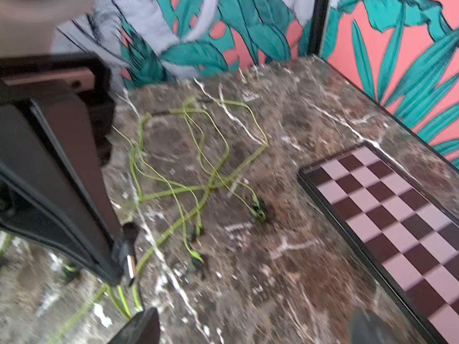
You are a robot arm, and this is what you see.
how far do the fingers have to go forward to get to the yellow-green earphones at (210, 186)
(in cm) Format: JSON

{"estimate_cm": 30.7}

How far does the hand have to reach forward to get level with the black-framed checkerboard at (418, 245)? (in cm) Format: JSON

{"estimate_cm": 19.7}

teleop check: sideways distance from claw to the yellow-green earphones at (210, 186)? (in cm) Format: JSON Count right as positive.

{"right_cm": -6.8}

In which direction and by how much should the end effector translate sideways to align with the black-framed checkerboard at (418, 245)? (in cm) Format: JSON Use signs: + is right.

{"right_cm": 20.5}

